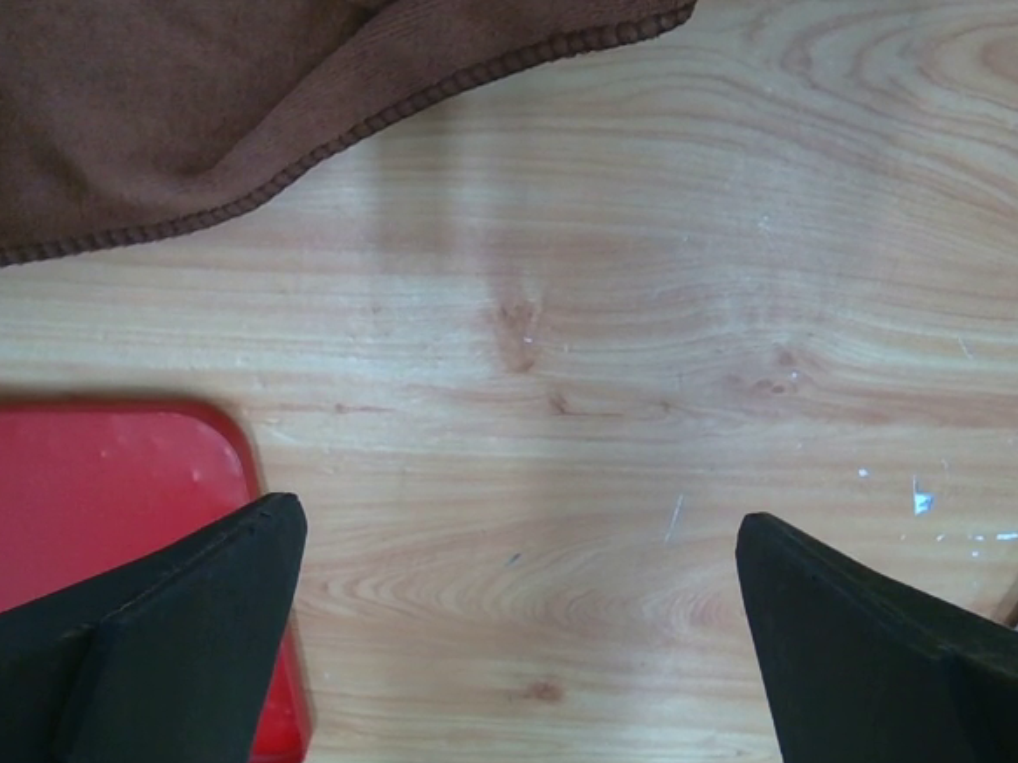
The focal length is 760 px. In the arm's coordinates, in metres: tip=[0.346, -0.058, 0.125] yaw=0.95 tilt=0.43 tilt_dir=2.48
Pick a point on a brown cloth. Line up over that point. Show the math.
Brown cloth: at (0, 131)
Where the gripper would land: (518, 336)
Error right in the picture ≈ -0.146 m
Error up in the picture ≈ 0.064 m
Picture right, in the arm's axes = (cos(yaw), sin(yaw)) = (cos(0.95), sin(0.95)) = (0.582, 0.813)
Picture up, in the arm's axes = (-sin(yaw), cos(yaw)) = (-0.813, 0.582)
Move = error right · picture right + error up · picture up = -0.146 · (0.582, 0.813) + 0.064 · (-0.813, 0.582) = (-0.137, -0.081) m
Goal = tip + move = (0.346, -0.058) + (-0.137, -0.081) = (0.209, -0.139) m
Distance to move = √((-0.137)² + (-0.081)²) = 0.159 m
Lined up already (within 0.02 m)? 0.159 ≥ 0.02, so no
